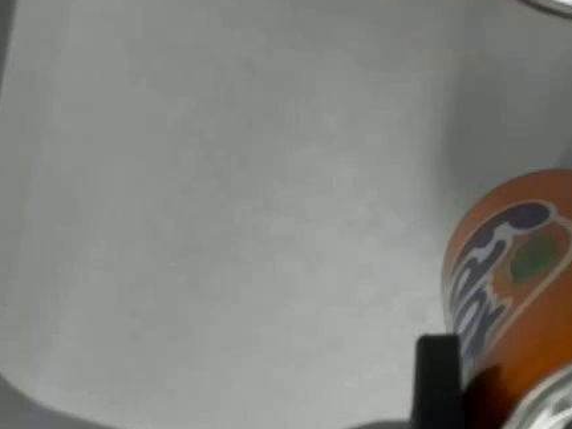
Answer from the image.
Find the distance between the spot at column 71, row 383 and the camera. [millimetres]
303

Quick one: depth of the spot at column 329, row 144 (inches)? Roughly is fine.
10

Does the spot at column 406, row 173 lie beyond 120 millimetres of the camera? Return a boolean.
true

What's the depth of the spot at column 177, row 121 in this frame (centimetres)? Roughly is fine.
27

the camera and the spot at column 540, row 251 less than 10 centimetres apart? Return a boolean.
false

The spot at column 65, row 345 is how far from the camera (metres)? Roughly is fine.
0.30

